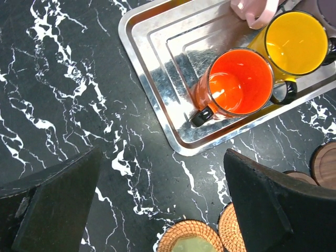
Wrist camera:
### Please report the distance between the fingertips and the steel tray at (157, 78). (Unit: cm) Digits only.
21.5

